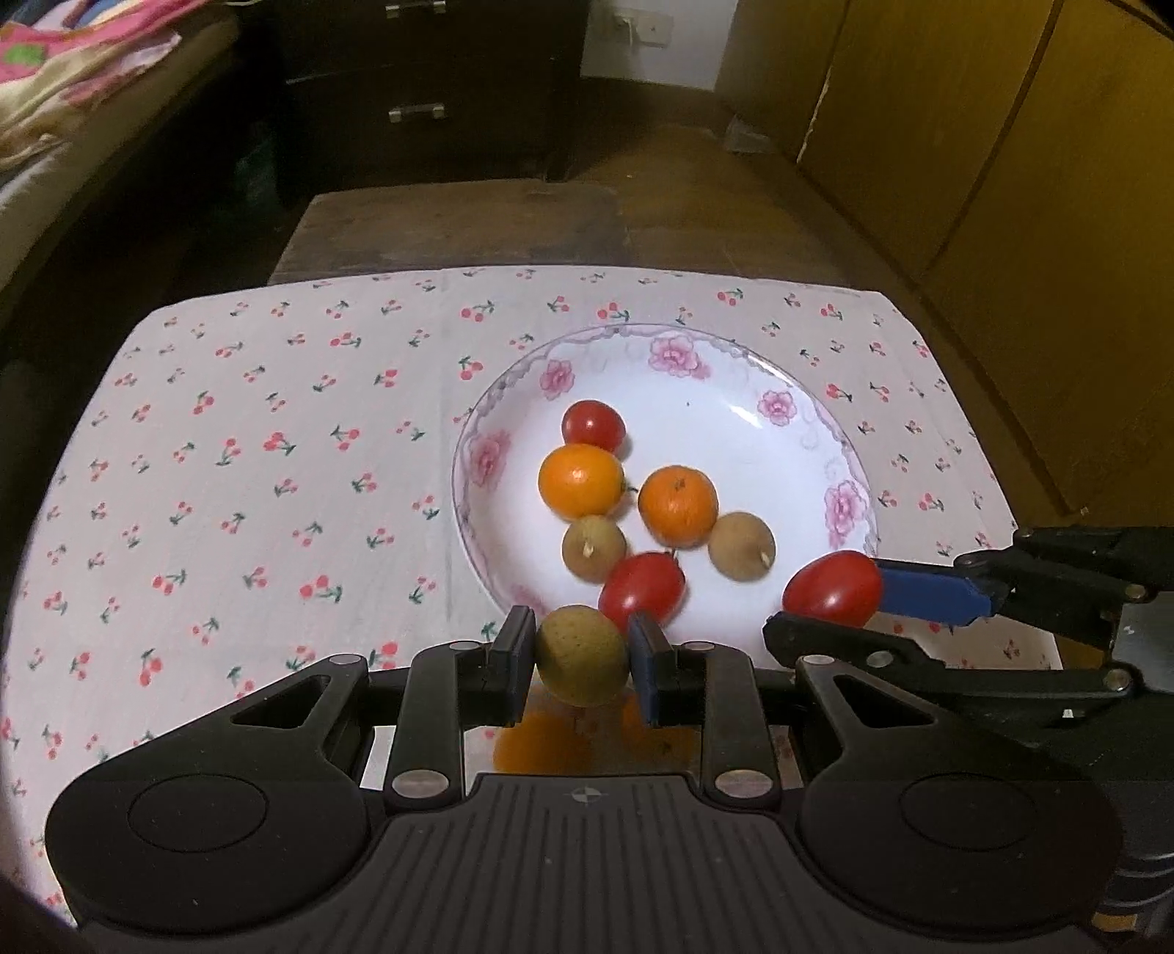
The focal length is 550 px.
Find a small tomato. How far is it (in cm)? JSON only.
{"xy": [593, 426], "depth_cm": 24.0}
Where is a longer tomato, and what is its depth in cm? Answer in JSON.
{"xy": [643, 593], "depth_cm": 20.0}
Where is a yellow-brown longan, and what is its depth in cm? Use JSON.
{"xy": [582, 654], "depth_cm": 14.1}
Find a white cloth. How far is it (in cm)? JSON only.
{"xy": [257, 441], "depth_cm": 24.8}
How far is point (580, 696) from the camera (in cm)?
14.2
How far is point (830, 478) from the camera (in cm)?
24.7
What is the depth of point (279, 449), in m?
0.247
